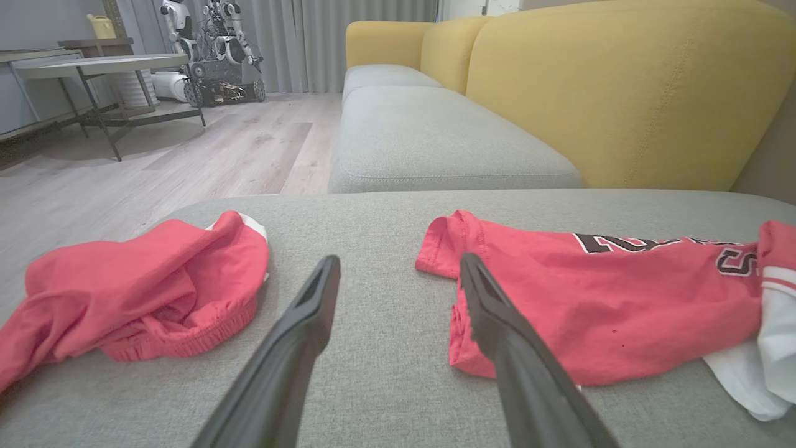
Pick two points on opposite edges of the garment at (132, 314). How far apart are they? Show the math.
Physical size ~ 8.8 cm
Endpoints: (119, 242), (141, 359)
Size in the image = sqrt((141 - 119)**2 + (359 - 242)**2) = 119 px
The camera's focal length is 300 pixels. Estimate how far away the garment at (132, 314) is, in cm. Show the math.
Distance from the camera = focal length * physical size / size in the image = 300 * 8.8 / 119 = 22.2 cm
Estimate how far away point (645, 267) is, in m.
0.242
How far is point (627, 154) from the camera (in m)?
0.613
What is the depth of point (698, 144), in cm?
56.3
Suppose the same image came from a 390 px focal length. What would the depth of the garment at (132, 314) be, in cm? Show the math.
Distance from the camera = focal length * physical size / size in the image = 390 * 8.8 / 119 = 28.8 cm
